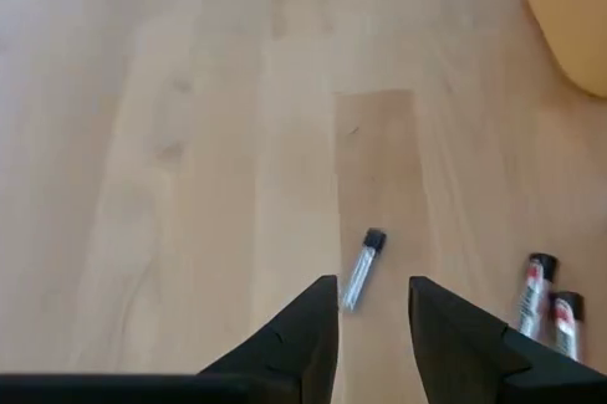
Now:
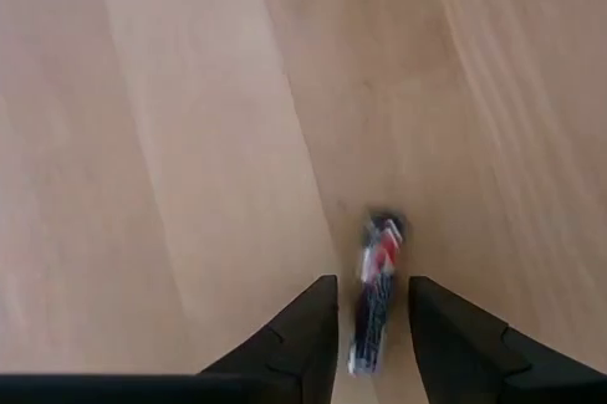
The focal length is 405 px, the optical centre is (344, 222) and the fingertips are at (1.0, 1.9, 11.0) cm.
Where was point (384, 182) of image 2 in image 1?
[374, 219]
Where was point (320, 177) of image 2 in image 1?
[341, 212]
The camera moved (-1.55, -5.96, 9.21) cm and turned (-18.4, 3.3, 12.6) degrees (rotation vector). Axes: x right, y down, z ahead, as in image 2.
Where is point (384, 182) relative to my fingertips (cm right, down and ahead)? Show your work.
In image 1: (374, 219)
Lens distortion: small
With the camera's turn undone = (374, 219) rotated by (18.4, -3.3, -12.6) degrees = (335, 81)
Shift in y = 81 − 182 = -101 px
Pixels from centre = 81 − 222 = -141 px
Depth = (focal length × move down − pixels from centre × move ahead) / shift = (405 × (-5.96) − (-141) × 9.21) / (-101) = (-2413.8 − (-1298.61)) / (-101) = -1115.19 / (-101) = 11.0 cm
Right of the camera = (x − centre x) × depth / focal length = (384 − 344) × 11.0 / 405 = 1.1 cm
Down from the camera = (y − centre y) × depth / focal length = (182 − 222) × 11.0 / 405 = -1.1 cm
From the fingertips = (right, down, depth) − fingertips = (1.1, -1.1, 11.0) − (1.0, 1.9, 11.0) = (0.1, -3.0, 0.0) cm
Between the fingers? no
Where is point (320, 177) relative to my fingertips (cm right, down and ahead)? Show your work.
In image 1: (341, 212)
Lens distortion: small
With the camera's turn undone = (341, 212) rotated by (18.4, -3.3, -12.6) degrees = (299, 81)
Shift in y = 81 − 177 = -96 px
Pixels from centre = 81 − 222 = -141 px
Depth = (focal length × move down − pixels from centre × move ahead) / shift = (405 × (-5.96) − (-141) × 9.21) / (-96) = (-2413.8 − (-1298.61)) / (-96) = -1115.19 / (-96) = 11.6 cm
Right of the camera = (x − centre x) × depth / focal length = (320 − 344) × 11.6 / 405 = -0.7 cm
Down from the camera = (y − centre y) × depth / focal length = (177 − 222) × 11.6 / 405 = -1.3 cm
From the fingertips = (right, down, depth) − fingertips = (-0.7, -1.3, 11.6) − (1.0, 1.9, 11.0) = (-1.7, -3.2, 0.6) cm
Between the fingers? no
